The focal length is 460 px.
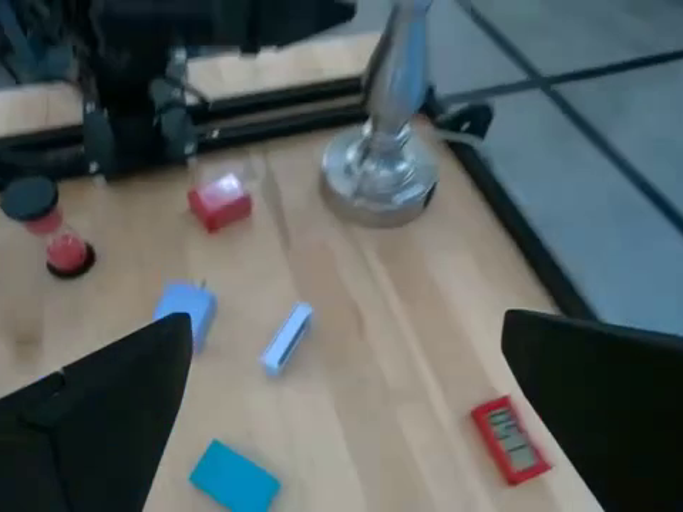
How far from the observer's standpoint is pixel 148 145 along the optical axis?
50.8 cm

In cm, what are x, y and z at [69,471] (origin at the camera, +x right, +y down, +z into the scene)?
(-3.7, 2.9, 6.0)

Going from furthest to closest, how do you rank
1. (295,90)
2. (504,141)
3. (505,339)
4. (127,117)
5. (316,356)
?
1. (504,141)
2. (295,90)
3. (127,117)
4. (316,356)
5. (505,339)

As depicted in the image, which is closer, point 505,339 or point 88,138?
point 505,339

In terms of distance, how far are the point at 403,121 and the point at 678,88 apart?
7.594 feet

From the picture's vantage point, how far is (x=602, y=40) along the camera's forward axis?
2332 mm

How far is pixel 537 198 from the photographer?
1713mm

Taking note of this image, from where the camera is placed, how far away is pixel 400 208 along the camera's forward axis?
489 millimetres

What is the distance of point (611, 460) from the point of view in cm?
8.0

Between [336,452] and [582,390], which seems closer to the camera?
[582,390]

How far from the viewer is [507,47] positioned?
224.8 centimetres

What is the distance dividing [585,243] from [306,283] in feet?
4.71

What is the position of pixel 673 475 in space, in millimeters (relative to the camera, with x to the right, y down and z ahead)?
(47, 31, 68)

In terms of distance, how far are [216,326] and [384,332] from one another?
15.7 centimetres

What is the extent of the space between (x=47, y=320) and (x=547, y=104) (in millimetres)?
2103

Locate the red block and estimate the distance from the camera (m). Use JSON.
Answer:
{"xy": [222, 202], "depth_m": 0.474}

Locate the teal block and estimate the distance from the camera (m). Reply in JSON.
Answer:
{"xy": [234, 477], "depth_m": 0.341}

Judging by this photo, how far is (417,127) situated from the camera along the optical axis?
59.2 centimetres

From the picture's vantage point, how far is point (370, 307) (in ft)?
1.48
